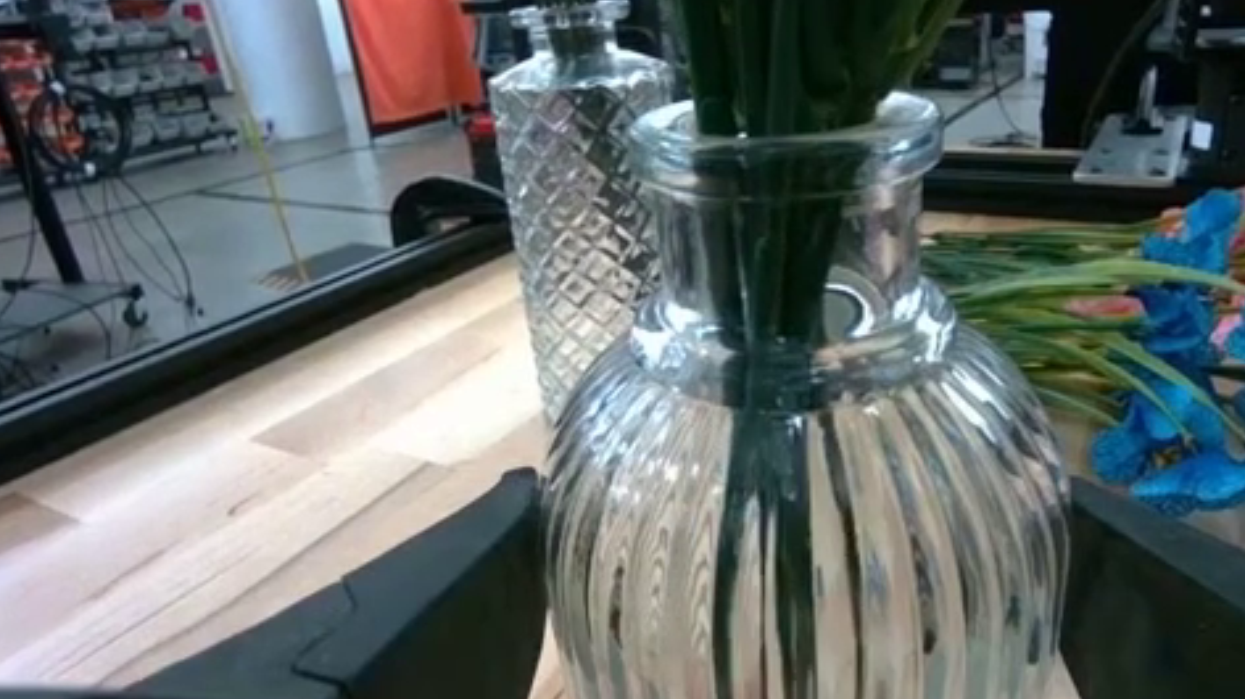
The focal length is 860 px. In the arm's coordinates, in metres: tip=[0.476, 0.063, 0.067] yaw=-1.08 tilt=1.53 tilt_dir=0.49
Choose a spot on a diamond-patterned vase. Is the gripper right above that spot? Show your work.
Diamond-patterned vase: pixel (573, 93)
Spot straight below the gripper: below the image
Offset right in the image ~ -0.050 m
Offset up in the image ~ 0.151 m
Image right, in the arm's axes = (cos(yaw), sin(yaw)) = (cos(-1.08), sin(-1.08)) = (0.471, -0.882)
Image up, in the arm's axes = (-sin(yaw), cos(yaw)) = (0.882, 0.471)
Move = offset right * image right + offset up * image up = -0.050 * (0.471, -0.882) + 0.151 * (0.882, 0.471) = (0.110, 0.115) m
Goal = tip + move = (0.476, 0.063) + (0.110, 0.115) = (0.586, 0.178) m
Length of the move = sqrt(0.110**2 + 0.115**2) = 0.159 m
Lined up (within 0.02 m)? 0.159 >= 0.02, so no
